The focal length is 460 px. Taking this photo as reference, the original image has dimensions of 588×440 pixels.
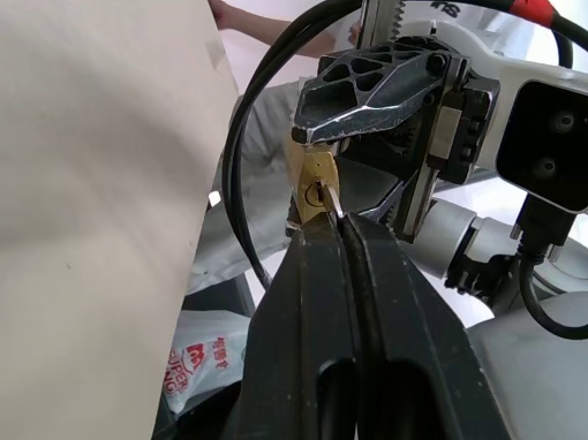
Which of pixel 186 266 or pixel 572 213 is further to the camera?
pixel 186 266

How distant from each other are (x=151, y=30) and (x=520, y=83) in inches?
11.74

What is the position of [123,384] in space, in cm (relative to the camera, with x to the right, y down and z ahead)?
(-7.6, 7.4, 20.6)

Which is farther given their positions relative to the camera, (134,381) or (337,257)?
(134,381)

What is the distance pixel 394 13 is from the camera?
0.157 metres

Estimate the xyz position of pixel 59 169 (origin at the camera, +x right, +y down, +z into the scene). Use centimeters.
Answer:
(-10.5, -2.2, 20.2)

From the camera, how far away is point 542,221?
0.177 metres

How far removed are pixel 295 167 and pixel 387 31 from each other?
8.3 cm

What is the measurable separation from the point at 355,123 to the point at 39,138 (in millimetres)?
151

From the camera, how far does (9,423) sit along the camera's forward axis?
0.141 meters

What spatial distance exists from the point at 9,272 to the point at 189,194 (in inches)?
8.14

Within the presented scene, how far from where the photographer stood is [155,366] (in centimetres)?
23.9

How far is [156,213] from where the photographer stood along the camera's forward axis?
29.0cm

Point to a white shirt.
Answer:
(510, 30)

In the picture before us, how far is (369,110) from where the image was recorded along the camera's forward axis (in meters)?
0.110

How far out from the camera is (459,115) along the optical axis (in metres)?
0.155

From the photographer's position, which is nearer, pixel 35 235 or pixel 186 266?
pixel 35 235

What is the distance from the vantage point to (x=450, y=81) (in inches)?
6.09
